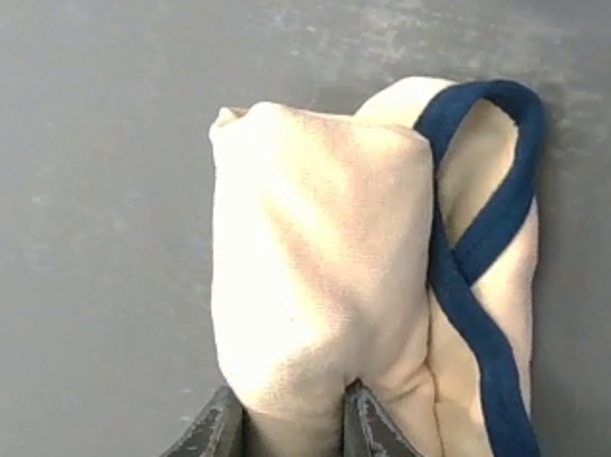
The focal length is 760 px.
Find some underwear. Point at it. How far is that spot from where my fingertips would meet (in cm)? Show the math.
Where the fingertips would meet: pixel (297, 408), depth ~ 14.9 cm
Underwear: pixel (327, 262), depth ~ 12.7 cm
Forward = object depth - fingertip depth = 12.7 - 14.9 = -2.2 cm
Right of the fingertips ~ 0.6 cm
Down from the fingertips ~ -2.8 cm
Distance = sqrt(forward**2 + right**2 + down**2) = sqrt((-2.2)**2 + 0.6**2 + (-2.8)**2) = 3.6 cm
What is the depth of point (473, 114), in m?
0.141
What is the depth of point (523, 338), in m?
0.142
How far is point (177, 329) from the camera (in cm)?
18.4
